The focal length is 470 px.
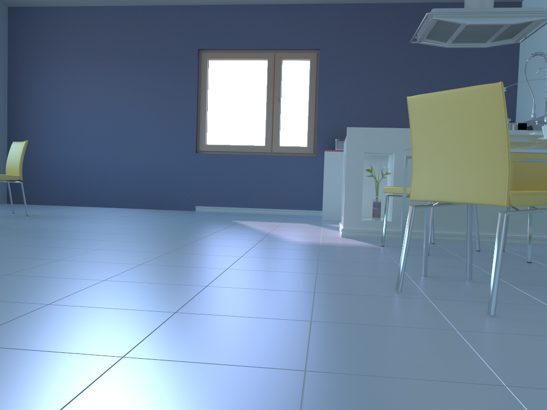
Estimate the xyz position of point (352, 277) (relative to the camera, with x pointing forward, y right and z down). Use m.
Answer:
(1.95, 0.33, 0.30)

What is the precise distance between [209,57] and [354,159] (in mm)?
3093

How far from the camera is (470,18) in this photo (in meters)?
3.32

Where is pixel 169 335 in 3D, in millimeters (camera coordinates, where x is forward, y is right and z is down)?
(1158, -254, 319)

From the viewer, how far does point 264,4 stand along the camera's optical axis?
564 centimetres

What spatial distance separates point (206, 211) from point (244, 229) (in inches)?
82.6

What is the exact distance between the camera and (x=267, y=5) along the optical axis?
5.64 m

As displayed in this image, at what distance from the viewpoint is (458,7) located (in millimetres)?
5397

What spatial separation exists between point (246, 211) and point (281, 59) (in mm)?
1874

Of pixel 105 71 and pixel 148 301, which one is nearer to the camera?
pixel 148 301

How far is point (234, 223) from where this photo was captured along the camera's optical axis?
4.26 meters

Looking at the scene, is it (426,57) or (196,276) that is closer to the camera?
(196,276)

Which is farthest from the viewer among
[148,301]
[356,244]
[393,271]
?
[356,244]

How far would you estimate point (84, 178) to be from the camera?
5987mm

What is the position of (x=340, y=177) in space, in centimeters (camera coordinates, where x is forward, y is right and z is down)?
(504, 71, -29)

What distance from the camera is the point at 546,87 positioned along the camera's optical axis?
15.2ft

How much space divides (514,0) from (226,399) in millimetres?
5884

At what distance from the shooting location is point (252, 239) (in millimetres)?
3122

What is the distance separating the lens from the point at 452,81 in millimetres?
5435

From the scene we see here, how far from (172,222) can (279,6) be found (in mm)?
3033

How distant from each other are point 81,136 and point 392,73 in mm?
3888

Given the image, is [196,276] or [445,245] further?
[445,245]

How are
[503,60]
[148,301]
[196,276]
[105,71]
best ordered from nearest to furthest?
[148,301], [196,276], [503,60], [105,71]
